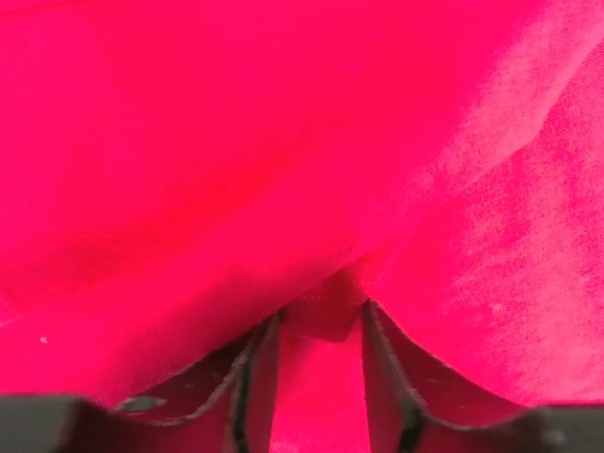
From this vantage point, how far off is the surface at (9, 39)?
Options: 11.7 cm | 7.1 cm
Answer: 11.7 cm
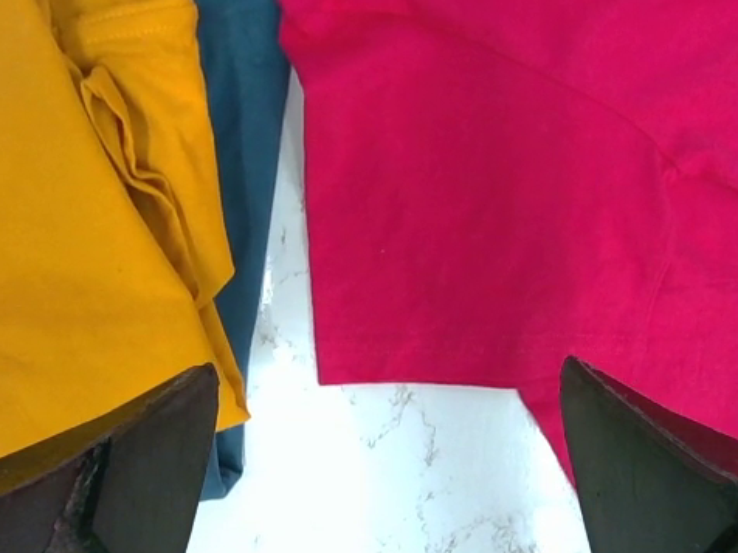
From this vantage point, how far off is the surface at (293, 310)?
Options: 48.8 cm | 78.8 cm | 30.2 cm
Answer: 30.2 cm
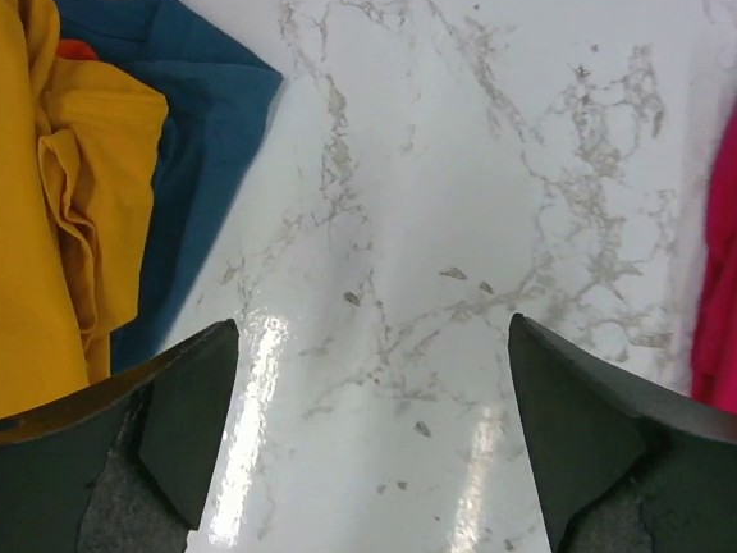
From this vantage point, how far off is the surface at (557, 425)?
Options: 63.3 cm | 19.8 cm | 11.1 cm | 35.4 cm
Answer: 11.1 cm
